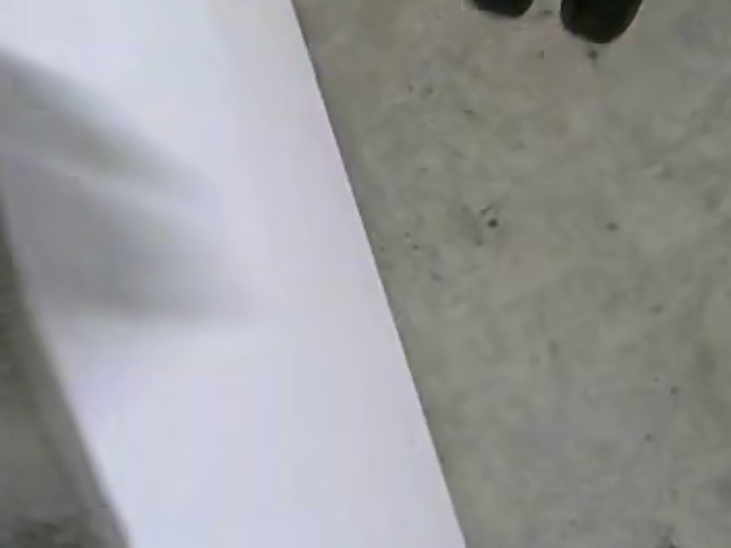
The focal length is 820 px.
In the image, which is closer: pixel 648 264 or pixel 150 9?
pixel 150 9

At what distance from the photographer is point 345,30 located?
0.55m

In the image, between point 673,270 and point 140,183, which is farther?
point 673,270

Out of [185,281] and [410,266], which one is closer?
[185,281]

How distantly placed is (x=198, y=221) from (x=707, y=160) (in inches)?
12.24

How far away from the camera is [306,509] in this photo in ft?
1.02

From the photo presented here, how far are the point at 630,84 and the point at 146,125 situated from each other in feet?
1.04

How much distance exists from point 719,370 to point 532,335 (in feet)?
0.33

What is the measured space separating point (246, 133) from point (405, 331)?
192 millimetres

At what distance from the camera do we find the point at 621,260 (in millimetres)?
490

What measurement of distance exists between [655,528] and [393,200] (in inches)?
9.36

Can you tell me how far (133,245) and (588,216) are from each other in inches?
12.44

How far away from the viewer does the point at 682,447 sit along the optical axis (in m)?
0.48

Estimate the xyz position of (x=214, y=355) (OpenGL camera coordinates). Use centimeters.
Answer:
(-5.2, -2.8, -28.2)

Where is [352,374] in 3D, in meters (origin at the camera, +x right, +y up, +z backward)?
(-0.008, -0.049, -0.412)

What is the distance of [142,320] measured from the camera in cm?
24.6

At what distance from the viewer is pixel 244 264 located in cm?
33.0

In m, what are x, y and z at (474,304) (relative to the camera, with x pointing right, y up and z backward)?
(0.065, -0.017, -0.513)

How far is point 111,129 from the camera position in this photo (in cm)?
26.7

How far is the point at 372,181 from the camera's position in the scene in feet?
1.76

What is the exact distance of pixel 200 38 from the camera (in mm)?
366
